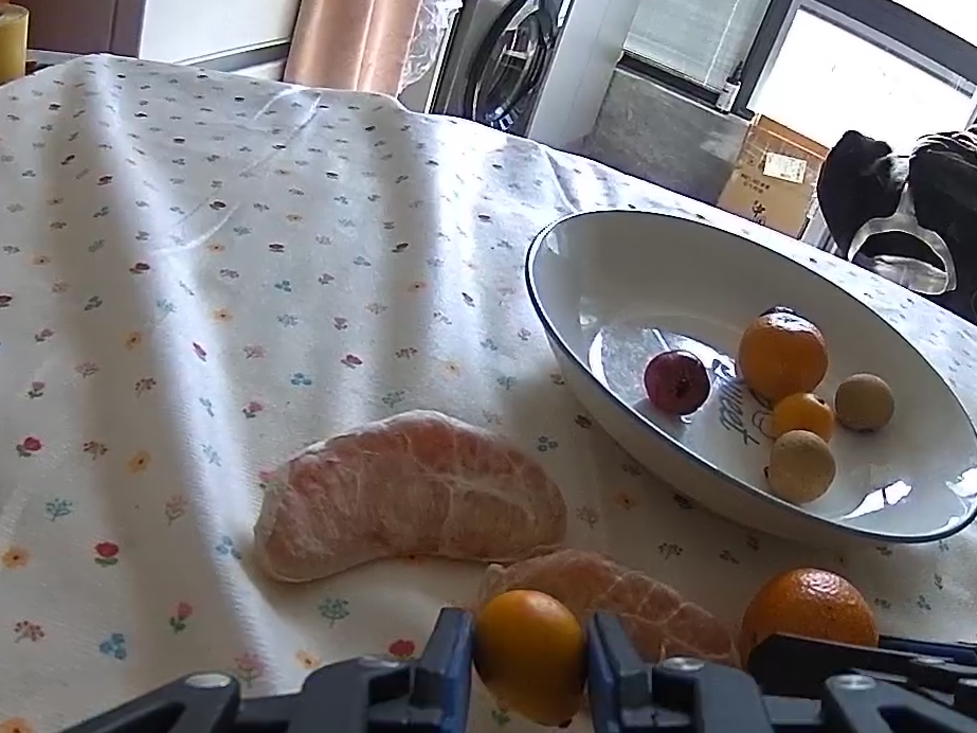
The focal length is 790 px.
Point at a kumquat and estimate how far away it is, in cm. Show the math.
Location: (529, 655)
Endpoints: (527, 717), (532, 590)
Size in pixels = sqrt((532 - 527)**2 + (717 - 590)**2) = 127 px
Physical size ~ 2.2 cm
Depth = focal length * physical size / size in pixels = 790 * 2.2 / 127 = 13.7 cm
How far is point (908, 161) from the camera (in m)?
1.146
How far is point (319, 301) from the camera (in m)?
0.298
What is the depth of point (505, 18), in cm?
164.2
